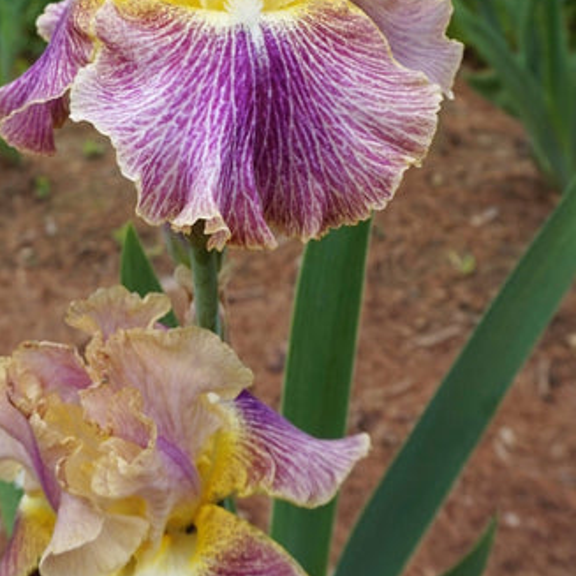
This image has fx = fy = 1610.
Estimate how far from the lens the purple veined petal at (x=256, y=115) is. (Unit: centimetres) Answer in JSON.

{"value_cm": 46.4}

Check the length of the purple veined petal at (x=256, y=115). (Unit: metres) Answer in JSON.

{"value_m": 0.105}

